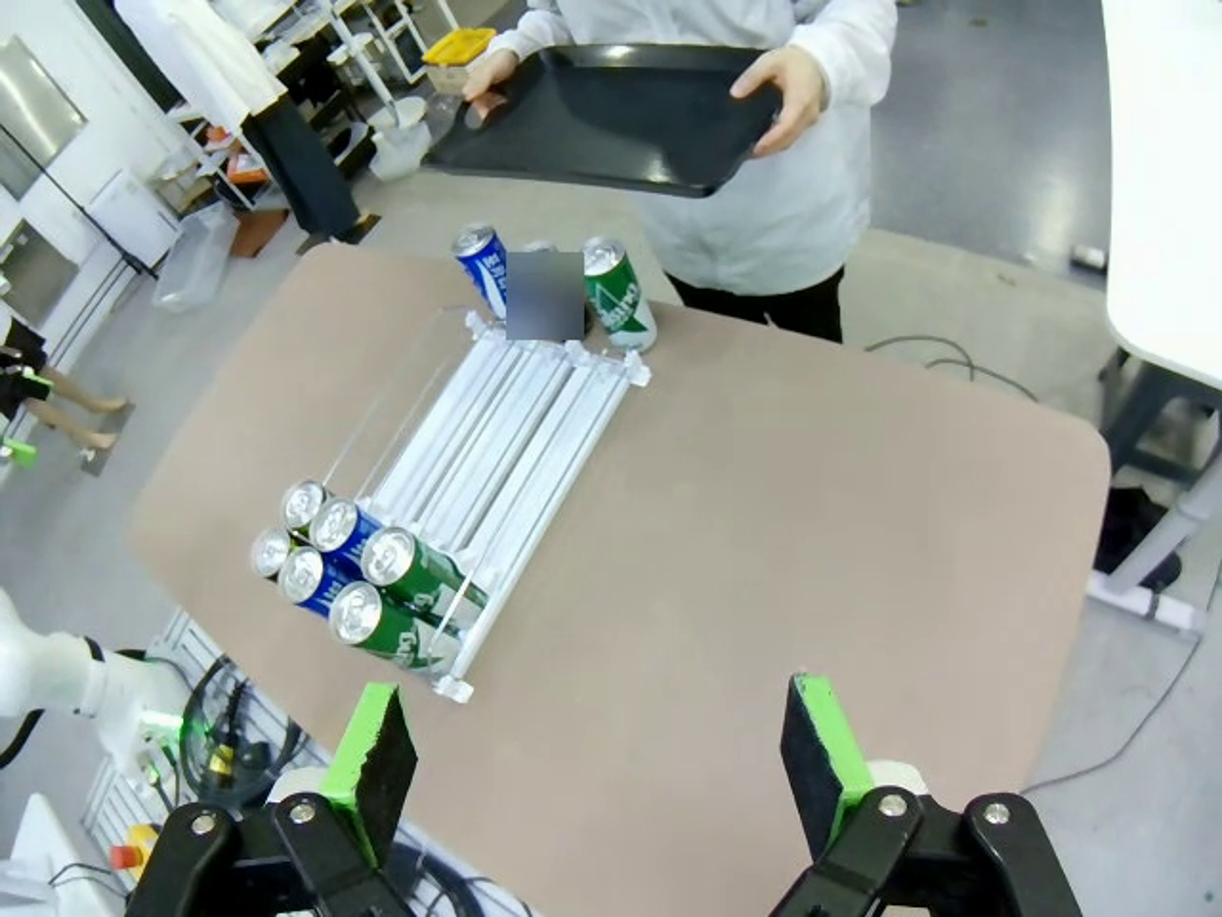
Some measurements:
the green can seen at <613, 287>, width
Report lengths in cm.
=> 4.9 centimeters
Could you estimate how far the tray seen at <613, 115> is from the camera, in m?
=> 0.625 meters
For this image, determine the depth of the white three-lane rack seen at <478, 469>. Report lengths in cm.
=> 72.2 centimeters
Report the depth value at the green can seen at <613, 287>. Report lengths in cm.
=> 64.7 centimeters
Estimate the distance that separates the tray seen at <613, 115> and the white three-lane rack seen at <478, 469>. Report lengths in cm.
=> 38.8 centimeters
